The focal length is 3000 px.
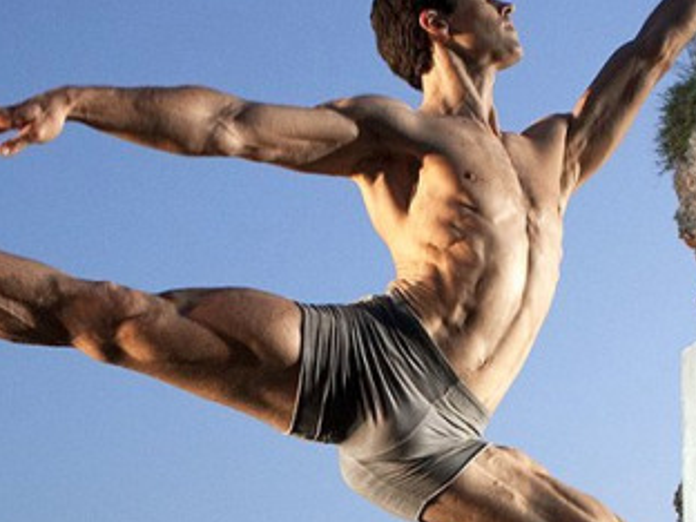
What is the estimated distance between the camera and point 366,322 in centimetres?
820

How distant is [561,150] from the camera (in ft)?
29.1

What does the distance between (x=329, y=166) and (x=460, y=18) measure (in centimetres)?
68

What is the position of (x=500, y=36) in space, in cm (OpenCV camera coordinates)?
(45, -66, 886)

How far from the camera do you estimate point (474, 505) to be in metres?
8.19

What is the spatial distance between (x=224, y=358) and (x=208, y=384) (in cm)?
11

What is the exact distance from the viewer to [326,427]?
812cm

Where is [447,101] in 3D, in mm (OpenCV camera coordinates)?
(290, -466, 8772)

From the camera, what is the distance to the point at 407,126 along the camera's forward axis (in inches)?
336

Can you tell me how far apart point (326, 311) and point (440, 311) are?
408mm

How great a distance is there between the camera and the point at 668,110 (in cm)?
2616

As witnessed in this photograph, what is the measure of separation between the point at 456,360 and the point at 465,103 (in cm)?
86

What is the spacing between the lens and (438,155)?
28.0ft

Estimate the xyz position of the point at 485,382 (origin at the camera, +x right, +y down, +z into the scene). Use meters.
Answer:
(0.39, 0.34, 8.45)

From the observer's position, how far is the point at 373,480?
8273mm

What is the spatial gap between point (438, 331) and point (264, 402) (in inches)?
23.0

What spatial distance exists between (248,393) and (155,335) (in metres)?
0.36

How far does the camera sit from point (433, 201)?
852 centimetres
